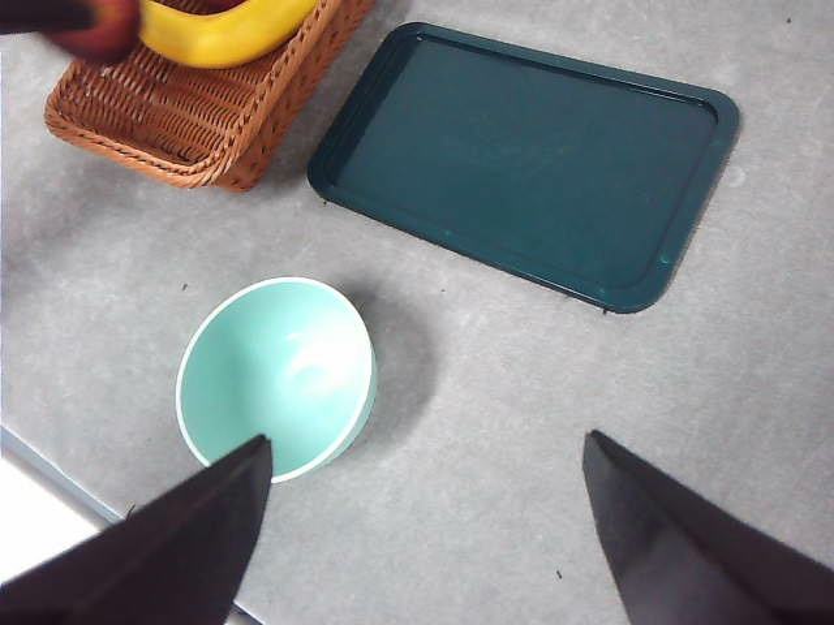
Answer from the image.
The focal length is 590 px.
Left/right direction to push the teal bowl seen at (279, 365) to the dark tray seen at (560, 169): right.
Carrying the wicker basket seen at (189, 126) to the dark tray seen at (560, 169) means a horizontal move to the right in the frame.
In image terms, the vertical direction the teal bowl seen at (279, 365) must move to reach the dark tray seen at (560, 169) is up.
